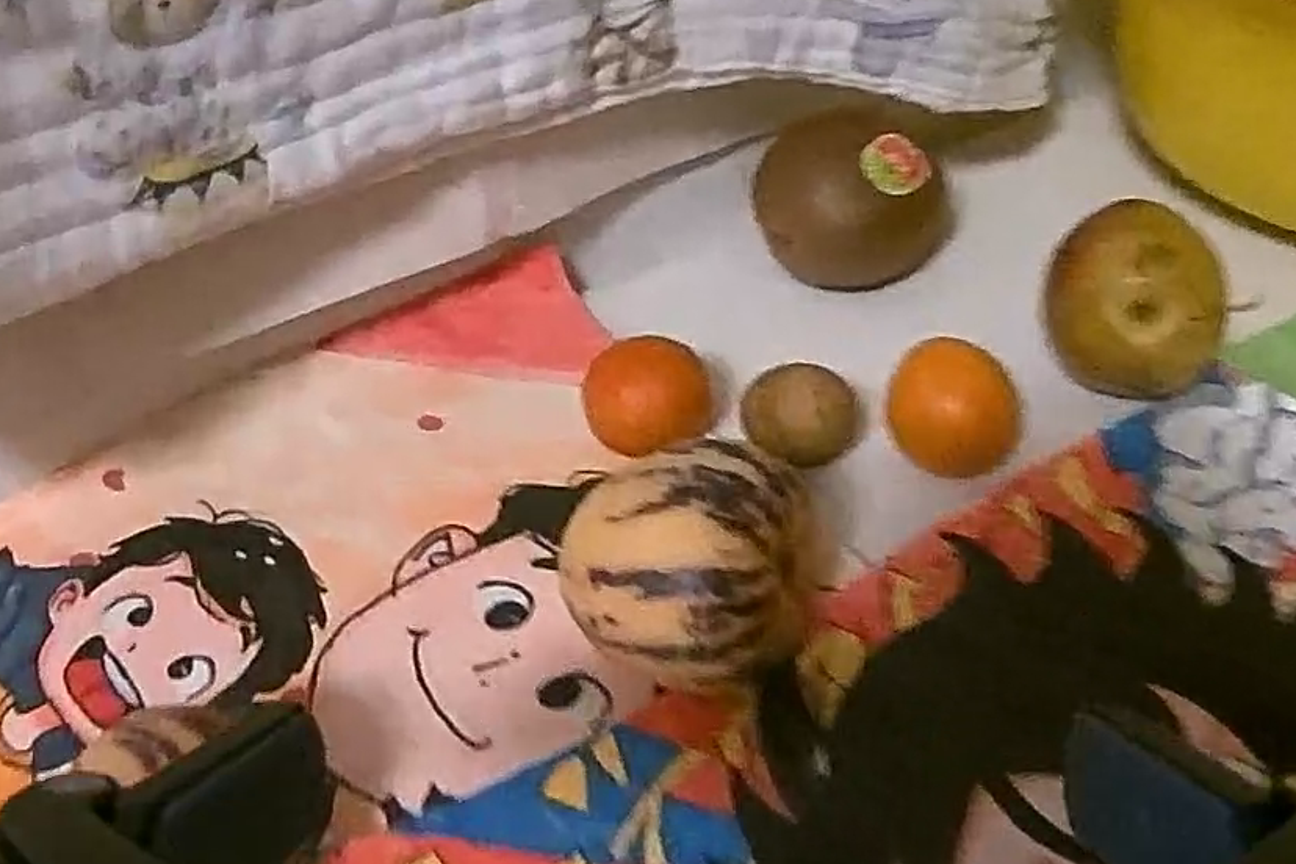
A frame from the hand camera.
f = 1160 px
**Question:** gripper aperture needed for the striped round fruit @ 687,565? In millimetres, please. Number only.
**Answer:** 51

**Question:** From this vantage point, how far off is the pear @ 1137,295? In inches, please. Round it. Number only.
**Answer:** 11

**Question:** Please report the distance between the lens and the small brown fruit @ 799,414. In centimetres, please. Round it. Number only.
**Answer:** 29

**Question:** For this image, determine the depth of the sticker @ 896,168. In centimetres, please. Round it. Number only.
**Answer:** 34

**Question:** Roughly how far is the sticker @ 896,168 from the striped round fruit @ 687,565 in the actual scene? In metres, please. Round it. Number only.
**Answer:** 0.17

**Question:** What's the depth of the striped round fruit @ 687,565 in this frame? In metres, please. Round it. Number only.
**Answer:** 0.22

